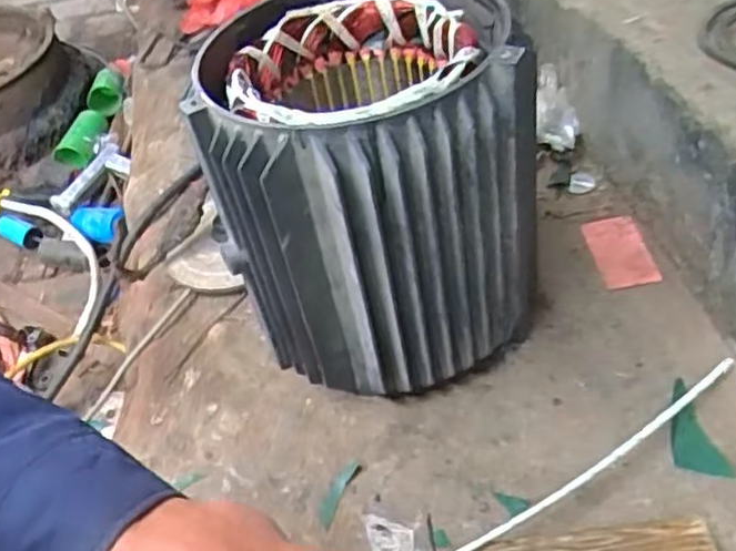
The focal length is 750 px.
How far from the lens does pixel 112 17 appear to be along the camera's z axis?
1.843m

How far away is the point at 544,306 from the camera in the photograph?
0.687 m

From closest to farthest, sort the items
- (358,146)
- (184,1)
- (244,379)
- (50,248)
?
(358,146), (244,379), (50,248), (184,1)

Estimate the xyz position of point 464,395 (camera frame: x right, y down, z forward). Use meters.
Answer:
(0.079, 0.099, 0.624)

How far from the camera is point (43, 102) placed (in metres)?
1.345

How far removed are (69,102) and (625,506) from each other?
118.3 cm

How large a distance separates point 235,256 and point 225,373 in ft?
0.509

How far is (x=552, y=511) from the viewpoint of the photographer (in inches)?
21.12

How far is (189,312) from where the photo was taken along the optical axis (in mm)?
760

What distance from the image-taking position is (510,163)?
1.700ft

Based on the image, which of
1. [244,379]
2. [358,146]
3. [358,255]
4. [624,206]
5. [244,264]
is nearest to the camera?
[358,146]

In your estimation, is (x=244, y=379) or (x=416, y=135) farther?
(x=244, y=379)

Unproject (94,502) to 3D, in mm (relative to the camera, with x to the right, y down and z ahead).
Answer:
(-80, 66, 218)

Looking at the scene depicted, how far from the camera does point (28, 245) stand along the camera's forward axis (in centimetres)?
113.1

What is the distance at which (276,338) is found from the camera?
2.103ft

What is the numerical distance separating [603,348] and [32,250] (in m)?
0.864

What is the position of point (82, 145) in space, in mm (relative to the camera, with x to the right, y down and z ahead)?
(-487, -222, 1265)

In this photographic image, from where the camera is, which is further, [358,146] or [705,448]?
[705,448]

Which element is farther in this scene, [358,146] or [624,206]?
[624,206]

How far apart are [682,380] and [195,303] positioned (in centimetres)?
45.6

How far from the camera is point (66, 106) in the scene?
134.3cm

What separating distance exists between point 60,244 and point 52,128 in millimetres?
321

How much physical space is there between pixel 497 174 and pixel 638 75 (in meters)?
0.252
